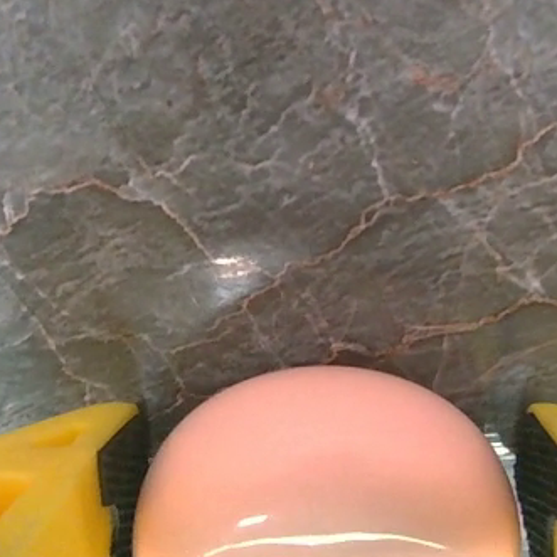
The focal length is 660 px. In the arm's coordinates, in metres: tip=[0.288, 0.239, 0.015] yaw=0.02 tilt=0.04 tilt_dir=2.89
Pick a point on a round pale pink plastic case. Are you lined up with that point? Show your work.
Round pale pink plastic case: pixel (322, 478)
Going straight down, the gripper lands at: (334, 433)
Offset right in the image ≈ -0.001 m
Offset up in the image ≈ 0.012 m, ignoring height (the point only appears below the landing spot because of the viewpoint)
Image right, in the arm's axes = (cos(yaw), sin(yaw)) = (cos(0.02), sin(0.02)) = (1.000, 0.020)
Image up, in the arm's axes = (-sin(yaw), cos(yaw)) = (-0.020, 1.000)
Move = offset right × image right + offset up × image up = -0.001 × (1.000, 0.020) + 0.012 × (-0.020, 1.000) = (-0.001, 0.012) m
New position = tip + move = (0.288, 0.239) + (-0.001, 0.012) = (0.287, 0.251) m
Length of the move = √((-0.001)² + 0.012²) = 0.012 m
Lined up (within 0.02 m)? 0.012 < 0.02, so yes
